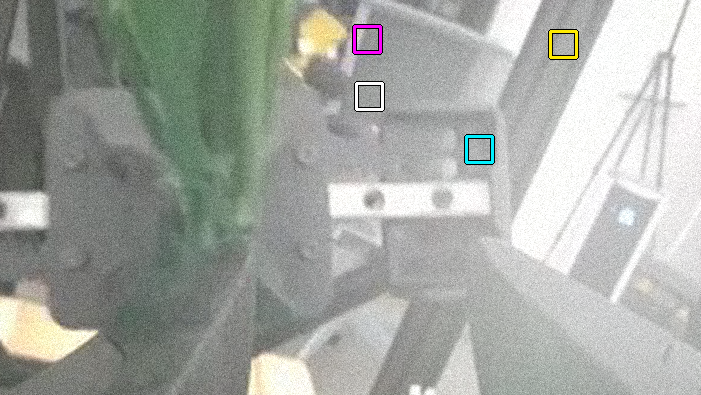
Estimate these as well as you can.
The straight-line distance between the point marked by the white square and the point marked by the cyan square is 85 in.
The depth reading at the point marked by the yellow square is 21 in.
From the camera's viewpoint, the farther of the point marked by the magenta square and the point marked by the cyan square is the point marked by the magenta square.
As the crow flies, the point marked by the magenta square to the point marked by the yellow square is 72 in.
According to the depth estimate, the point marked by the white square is 93 in from the camera.
